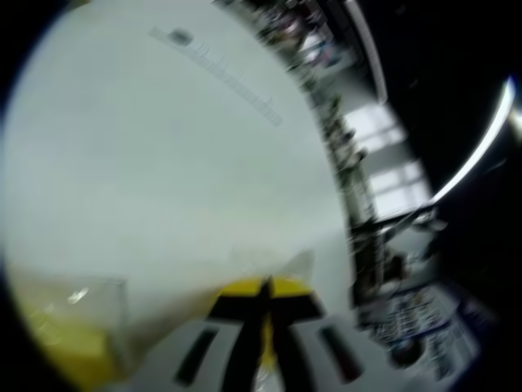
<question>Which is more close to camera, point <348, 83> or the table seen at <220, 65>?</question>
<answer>table seen at <220, 65></answer>
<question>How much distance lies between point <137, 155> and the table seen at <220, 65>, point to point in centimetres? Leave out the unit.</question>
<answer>21.5</answer>
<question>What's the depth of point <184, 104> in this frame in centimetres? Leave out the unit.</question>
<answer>14.1</answer>
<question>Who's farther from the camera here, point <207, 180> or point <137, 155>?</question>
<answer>point <207, 180></answer>
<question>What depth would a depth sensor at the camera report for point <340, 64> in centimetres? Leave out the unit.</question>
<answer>440.6</answer>
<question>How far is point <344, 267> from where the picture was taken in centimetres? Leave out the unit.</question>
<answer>43.4</answer>
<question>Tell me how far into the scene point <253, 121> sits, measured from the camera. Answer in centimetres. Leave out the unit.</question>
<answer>24.5</answer>
